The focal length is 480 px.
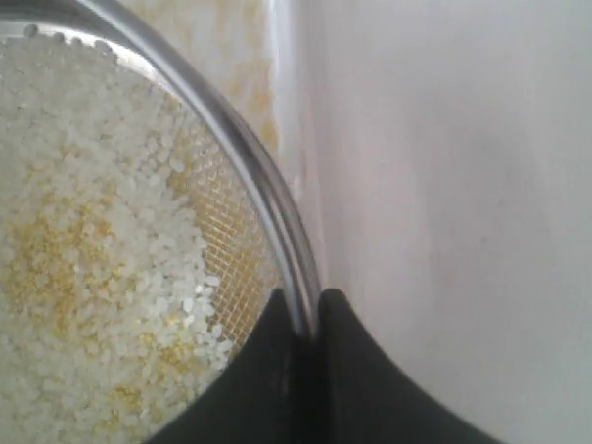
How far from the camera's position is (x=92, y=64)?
14.0 cm

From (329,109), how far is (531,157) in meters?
0.080

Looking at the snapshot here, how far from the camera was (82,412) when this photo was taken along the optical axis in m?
0.150

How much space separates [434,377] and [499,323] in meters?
0.033

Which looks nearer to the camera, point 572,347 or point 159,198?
point 159,198

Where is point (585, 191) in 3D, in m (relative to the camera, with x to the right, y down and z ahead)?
(0.108, -0.012, 0.180)

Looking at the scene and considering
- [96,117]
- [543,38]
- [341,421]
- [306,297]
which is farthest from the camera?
[543,38]

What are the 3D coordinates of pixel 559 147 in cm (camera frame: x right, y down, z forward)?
(9.9, -2.8, 18.1)

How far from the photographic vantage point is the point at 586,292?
0.181 meters

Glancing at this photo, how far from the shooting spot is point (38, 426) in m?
0.151

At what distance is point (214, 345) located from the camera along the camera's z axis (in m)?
0.144

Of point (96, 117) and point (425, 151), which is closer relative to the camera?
point (96, 117)

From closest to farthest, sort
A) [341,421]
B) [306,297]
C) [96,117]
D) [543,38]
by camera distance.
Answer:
[341,421] < [306,297] < [96,117] < [543,38]

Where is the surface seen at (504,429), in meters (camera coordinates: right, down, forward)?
(0.079, 0.079, 0.188)

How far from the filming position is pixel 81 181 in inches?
5.84

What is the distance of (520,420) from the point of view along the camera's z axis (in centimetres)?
18.7

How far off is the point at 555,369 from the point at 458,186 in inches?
3.02

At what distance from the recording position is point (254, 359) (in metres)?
0.087

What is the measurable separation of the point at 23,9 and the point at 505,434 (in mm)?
218

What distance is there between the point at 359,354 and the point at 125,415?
93mm

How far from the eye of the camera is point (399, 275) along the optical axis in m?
0.195

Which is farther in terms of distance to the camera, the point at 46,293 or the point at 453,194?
the point at 453,194
